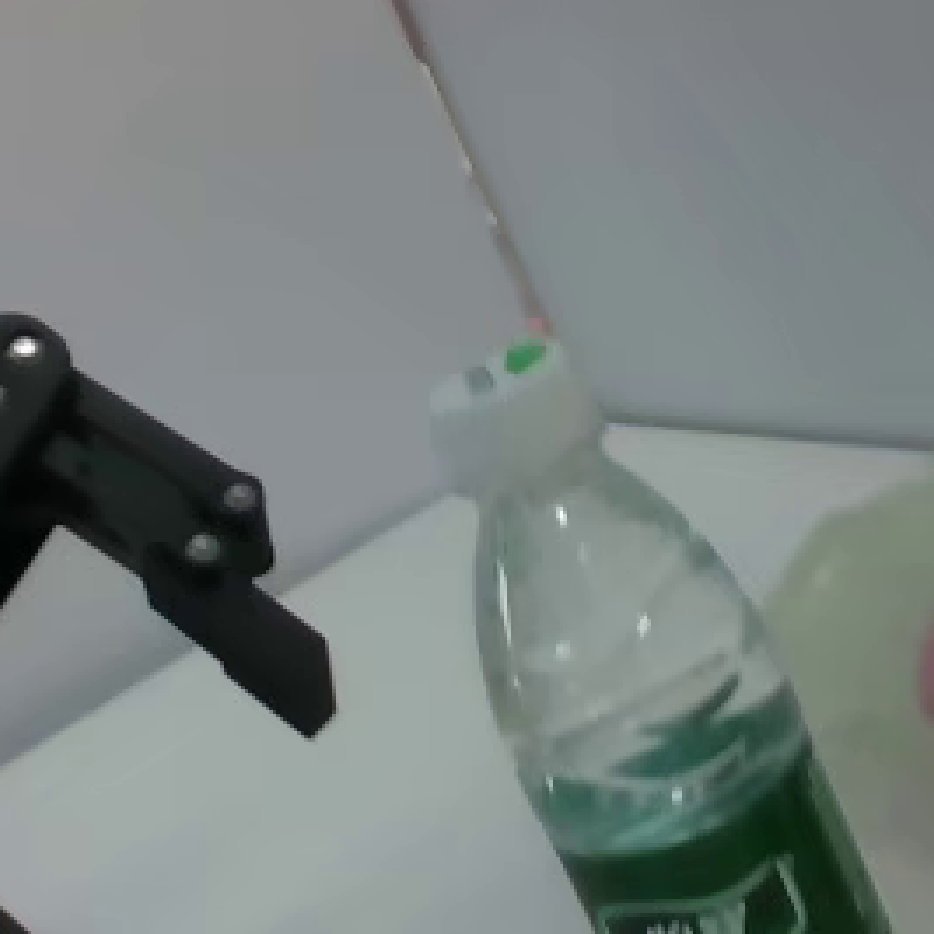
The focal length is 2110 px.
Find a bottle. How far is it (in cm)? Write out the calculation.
Pixel: (690, 816)
Edges: (529, 799), (791, 690)
Apparent span = √((791 - 529)² + (799 - 690)²) = 284 px
Real span ≈ 5.8 cm
Depth = focal length × real span / apparent span = 2110 × 5.8 / 284 = 43.1 cm
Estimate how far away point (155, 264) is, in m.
0.92
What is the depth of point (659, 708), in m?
0.42
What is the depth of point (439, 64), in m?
0.94
